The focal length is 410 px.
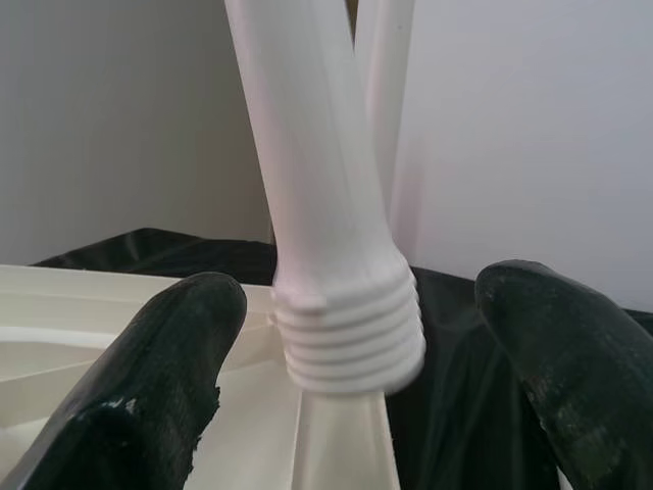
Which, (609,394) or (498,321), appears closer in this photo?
(609,394)

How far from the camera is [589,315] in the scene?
69mm

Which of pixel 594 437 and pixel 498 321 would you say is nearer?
pixel 594 437

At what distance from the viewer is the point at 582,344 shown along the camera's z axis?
2.65 inches

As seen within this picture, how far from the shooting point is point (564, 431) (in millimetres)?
68

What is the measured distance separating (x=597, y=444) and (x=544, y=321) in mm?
21

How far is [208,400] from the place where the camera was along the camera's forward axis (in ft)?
0.254

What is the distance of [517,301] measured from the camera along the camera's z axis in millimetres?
84

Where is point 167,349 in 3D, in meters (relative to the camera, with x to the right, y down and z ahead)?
(-0.026, 0.018, 0.066)

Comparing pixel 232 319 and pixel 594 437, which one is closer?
pixel 594 437

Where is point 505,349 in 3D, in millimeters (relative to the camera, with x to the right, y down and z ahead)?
(40, 25, 93)

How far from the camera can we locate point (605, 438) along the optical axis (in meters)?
0.063

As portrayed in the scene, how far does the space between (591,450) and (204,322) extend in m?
0.069

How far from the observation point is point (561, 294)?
0.248 feet

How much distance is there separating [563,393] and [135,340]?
0.234 feet

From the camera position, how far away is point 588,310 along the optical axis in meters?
0.070

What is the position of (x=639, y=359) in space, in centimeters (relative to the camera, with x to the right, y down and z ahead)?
(4.6, 1.8, 6.1)

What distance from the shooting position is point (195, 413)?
71mm

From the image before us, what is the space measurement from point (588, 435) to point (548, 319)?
1.9 cm

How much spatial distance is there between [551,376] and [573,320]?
0.011 meters
